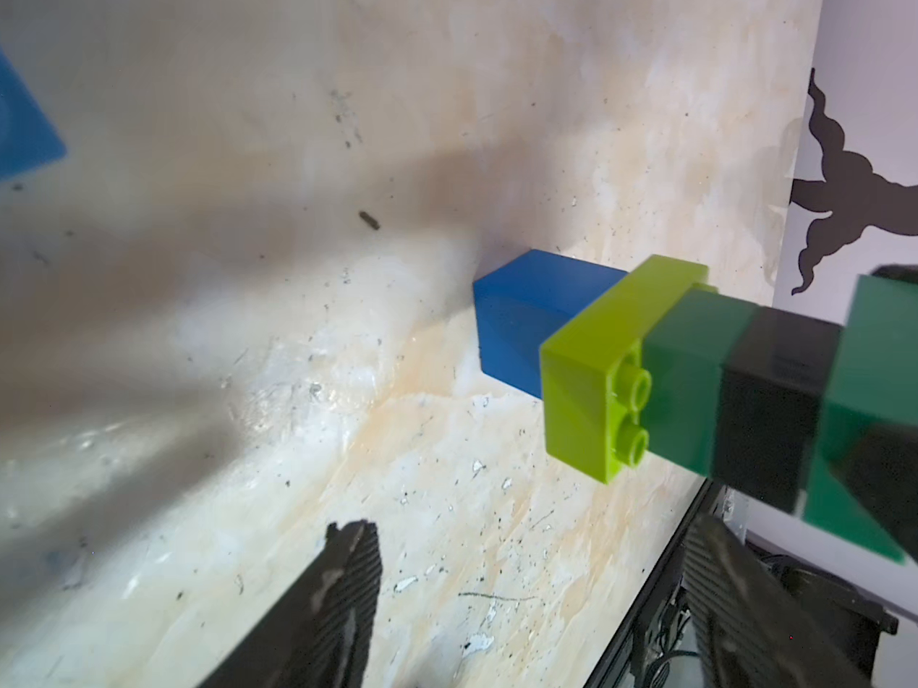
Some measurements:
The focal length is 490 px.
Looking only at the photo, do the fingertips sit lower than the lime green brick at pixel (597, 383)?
Yes
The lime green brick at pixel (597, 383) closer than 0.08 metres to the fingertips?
Yes
